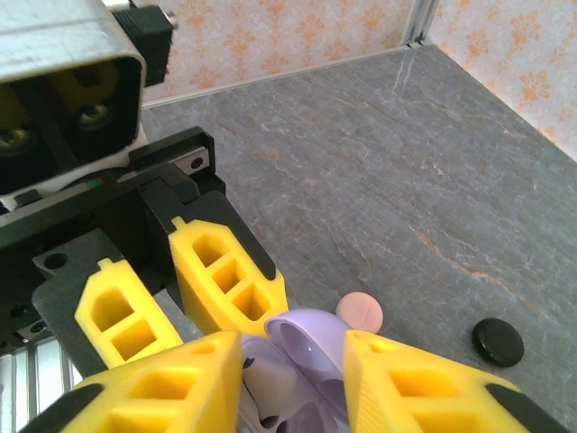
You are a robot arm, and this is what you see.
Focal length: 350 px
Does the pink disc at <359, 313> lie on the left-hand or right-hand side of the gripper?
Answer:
right
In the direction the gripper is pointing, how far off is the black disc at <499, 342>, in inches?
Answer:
7.6 in
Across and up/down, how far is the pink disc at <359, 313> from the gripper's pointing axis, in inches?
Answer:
right by 2.7 in and down by 7.1 in
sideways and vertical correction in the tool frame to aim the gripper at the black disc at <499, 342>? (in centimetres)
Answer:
right by 21.0 cm and down by 20.1 cm
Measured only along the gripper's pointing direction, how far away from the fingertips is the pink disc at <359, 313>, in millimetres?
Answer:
215 mm
